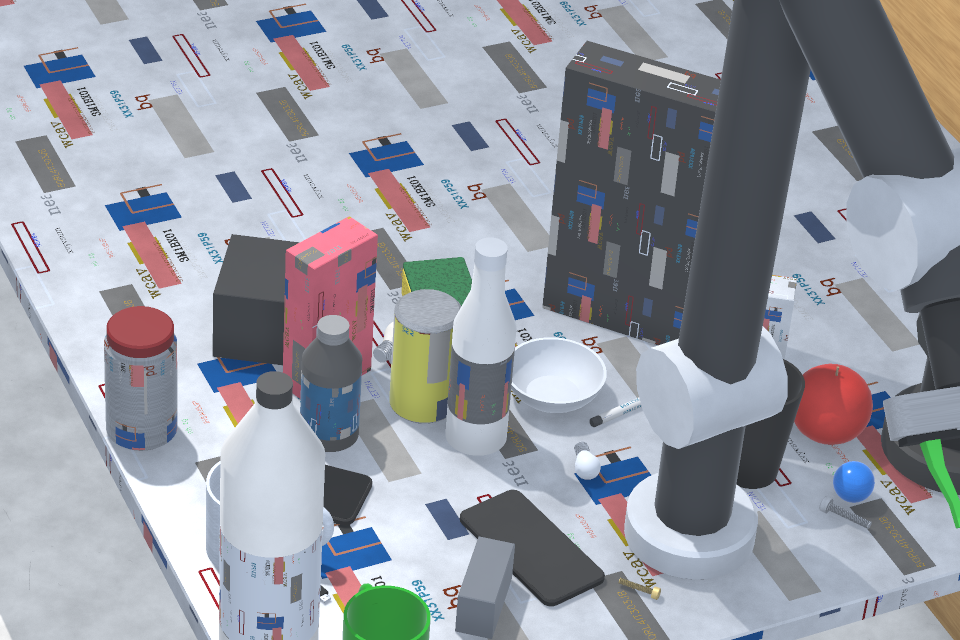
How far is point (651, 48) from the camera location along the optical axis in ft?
11.035

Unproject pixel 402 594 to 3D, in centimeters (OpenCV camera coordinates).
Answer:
(-6.7, 23.6, 247.6)

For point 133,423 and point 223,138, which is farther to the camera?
point 223,138

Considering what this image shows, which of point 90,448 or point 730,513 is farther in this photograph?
point 90,448

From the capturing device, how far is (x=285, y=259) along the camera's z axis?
2.874 meters

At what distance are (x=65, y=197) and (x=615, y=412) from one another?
65.9 cm

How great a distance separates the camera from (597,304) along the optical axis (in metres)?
2.935

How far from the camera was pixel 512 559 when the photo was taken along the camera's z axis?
2627 mm

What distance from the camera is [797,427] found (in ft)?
9.250

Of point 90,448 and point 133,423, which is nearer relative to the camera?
point 133,423

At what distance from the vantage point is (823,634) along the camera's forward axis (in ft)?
11.507

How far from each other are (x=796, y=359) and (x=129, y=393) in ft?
2.262

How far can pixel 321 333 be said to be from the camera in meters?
2.706

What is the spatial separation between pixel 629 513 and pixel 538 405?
178 millimetres

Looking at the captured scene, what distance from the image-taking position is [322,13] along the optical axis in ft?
11.082

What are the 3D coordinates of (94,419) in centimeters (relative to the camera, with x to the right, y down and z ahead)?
(-37.4, 9.7, 279.1)

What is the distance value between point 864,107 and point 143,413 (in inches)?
32.07
